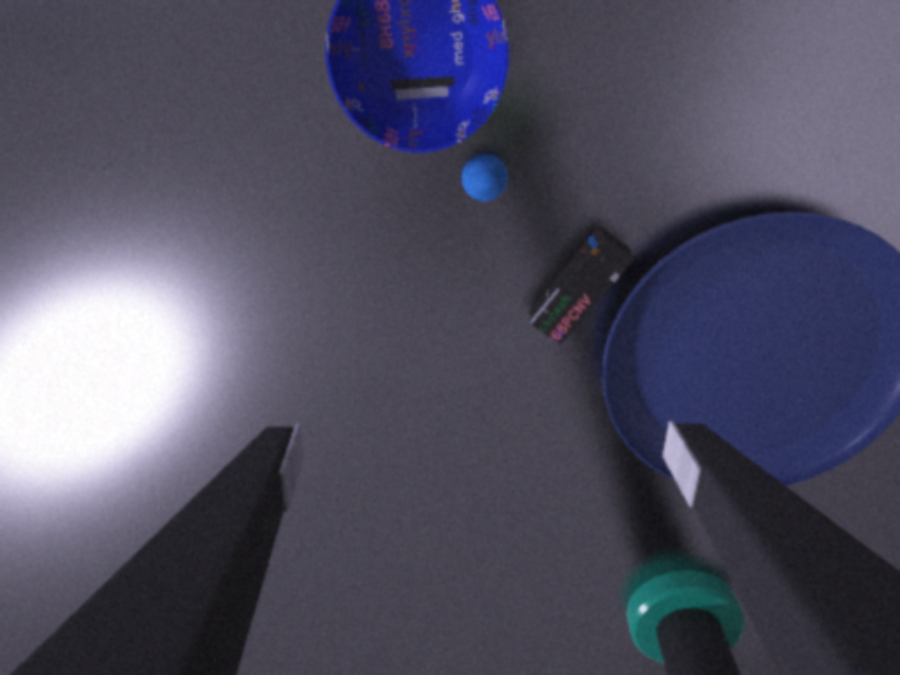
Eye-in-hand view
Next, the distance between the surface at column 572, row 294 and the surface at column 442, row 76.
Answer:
around 14.9 cm
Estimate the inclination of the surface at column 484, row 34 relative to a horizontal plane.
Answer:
around 45 degrees
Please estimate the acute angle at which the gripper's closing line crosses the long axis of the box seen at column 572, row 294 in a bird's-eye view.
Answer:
around 56 degrees
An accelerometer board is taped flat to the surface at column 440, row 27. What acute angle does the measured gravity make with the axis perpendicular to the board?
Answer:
around 0 degrees
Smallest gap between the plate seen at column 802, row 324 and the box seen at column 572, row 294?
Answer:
around 1.4 cm
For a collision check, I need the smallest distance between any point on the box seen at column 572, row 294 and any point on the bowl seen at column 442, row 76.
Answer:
around 9.7 cm
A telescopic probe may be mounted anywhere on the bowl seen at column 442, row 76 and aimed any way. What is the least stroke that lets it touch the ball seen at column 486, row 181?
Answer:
around 1.6 cm
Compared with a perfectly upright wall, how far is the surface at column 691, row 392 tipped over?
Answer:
around 90 degrees
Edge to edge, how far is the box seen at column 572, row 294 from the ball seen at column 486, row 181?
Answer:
around 6.4 cm
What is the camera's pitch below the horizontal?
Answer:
around 65 degrees
